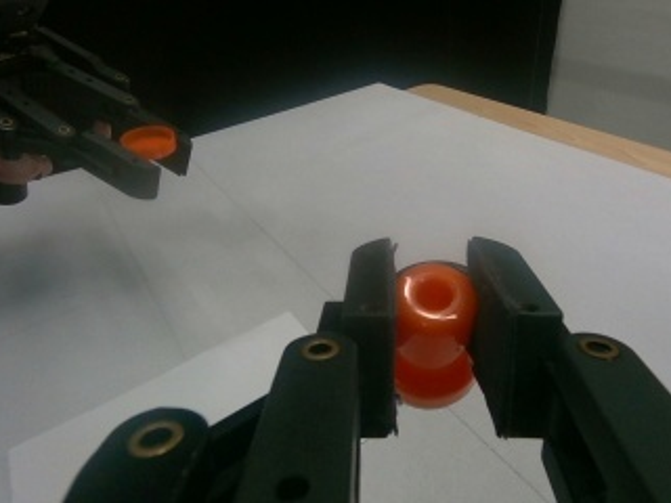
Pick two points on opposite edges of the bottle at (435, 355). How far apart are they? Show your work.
Physical size ≈ 3.0 cm
Edges: (434, 408), (438, 263)
Size in the image = sqrt((438 - 434)^2 + (408 - 263)^2) = 145 px
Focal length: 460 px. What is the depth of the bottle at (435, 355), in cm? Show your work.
Depth = focal length * physical size / size in the image = 460 * 3.0 / 145 = 9.5 cm
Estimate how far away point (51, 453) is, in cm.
21.6
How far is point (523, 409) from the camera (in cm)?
7.6
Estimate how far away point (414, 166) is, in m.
0.438
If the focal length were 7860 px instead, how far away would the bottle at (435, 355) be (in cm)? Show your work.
Depth = focal length * physical size / size in the image = 7860 * 3.0 / 145 = 162.6 cm
